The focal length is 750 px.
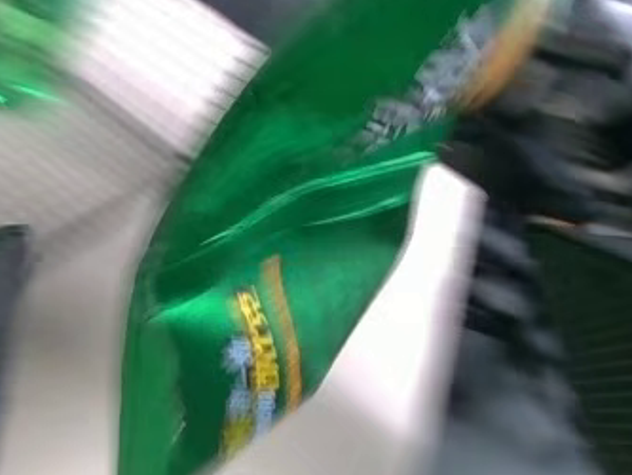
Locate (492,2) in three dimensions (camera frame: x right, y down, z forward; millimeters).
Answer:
(32, -43, 138)

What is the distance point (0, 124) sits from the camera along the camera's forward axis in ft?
1.40

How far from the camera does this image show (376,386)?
16.84 inches

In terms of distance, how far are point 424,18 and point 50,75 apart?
35.4 centimetres

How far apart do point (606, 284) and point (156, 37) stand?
24.56 inches

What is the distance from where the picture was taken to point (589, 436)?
0.09 metres

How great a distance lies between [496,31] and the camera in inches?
5.62

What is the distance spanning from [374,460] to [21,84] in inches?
11.36

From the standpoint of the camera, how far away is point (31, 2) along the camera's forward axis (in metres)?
0.40

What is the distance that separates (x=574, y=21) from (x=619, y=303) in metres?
0.21

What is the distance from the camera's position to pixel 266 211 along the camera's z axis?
12.6 centimetres

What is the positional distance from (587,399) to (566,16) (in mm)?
214

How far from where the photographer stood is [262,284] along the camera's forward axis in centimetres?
13.1

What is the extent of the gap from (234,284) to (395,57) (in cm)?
4.7

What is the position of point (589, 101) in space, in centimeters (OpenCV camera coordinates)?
(10.3, -5.2, 29.5)

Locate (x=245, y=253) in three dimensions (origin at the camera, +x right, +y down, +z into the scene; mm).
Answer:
(-12, 3, 128)

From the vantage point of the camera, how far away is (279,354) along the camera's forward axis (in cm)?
13.6

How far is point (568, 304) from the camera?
0.10 m
